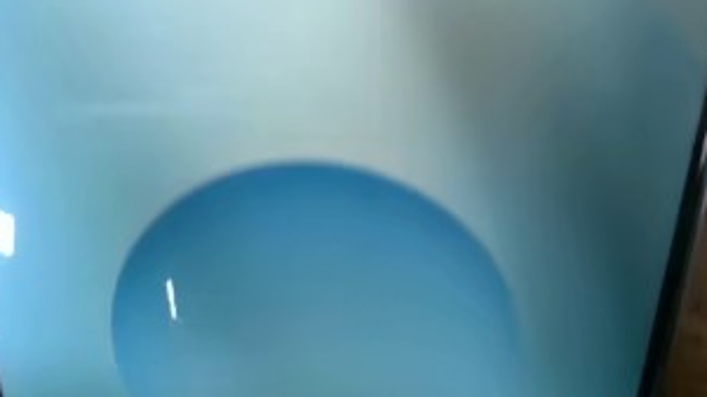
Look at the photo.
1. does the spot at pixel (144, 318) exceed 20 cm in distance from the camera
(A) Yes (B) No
(B) No
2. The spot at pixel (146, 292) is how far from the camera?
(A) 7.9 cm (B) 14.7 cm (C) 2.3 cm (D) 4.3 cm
(A) 7.9 cm
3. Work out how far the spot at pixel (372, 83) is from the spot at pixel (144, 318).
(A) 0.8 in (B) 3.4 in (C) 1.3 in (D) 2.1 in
(C) 1.3 in
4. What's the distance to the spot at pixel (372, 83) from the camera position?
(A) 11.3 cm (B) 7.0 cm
(B) 7.0 cm
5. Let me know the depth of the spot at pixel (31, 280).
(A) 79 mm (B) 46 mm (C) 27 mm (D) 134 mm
(A) 79 mm
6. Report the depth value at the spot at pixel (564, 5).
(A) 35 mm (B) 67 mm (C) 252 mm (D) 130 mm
(B) 67 mm
